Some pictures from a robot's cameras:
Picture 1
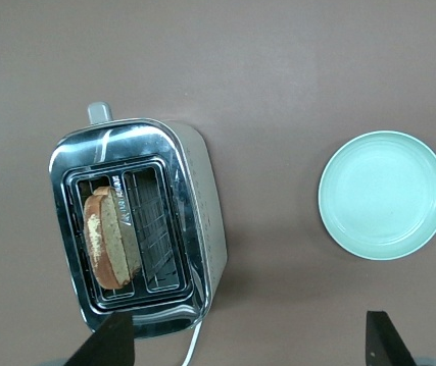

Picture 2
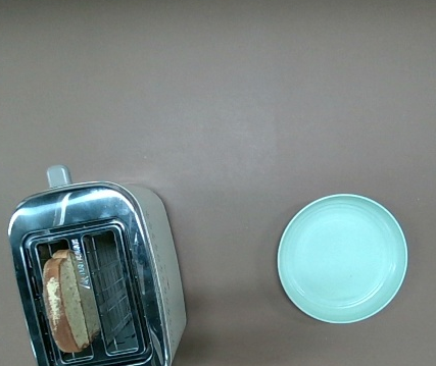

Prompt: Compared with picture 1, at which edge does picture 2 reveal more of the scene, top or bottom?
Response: top

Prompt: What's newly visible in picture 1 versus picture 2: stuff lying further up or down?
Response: down

